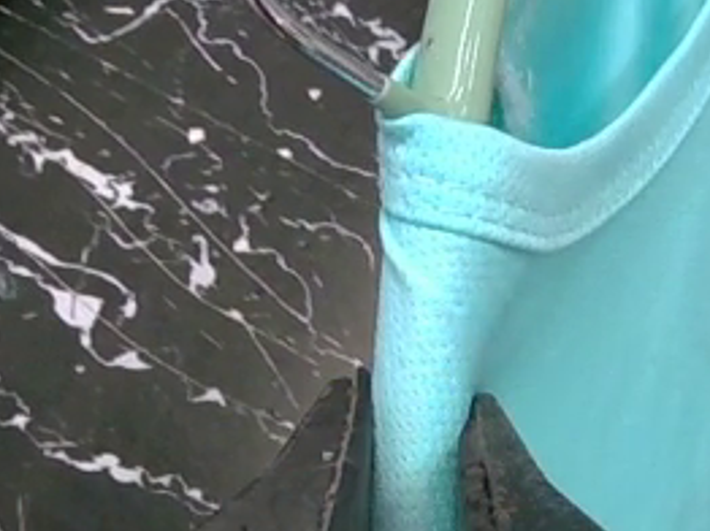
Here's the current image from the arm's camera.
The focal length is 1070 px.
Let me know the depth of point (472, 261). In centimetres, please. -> 13.1 cm.
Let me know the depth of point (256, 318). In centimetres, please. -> 39.6 cm.
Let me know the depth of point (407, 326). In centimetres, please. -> 13.0 cm.
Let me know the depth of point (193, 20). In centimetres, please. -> 43.3 cm.
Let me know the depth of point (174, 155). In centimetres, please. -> 41.8 cm.
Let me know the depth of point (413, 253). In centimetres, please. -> 13.0 cm.
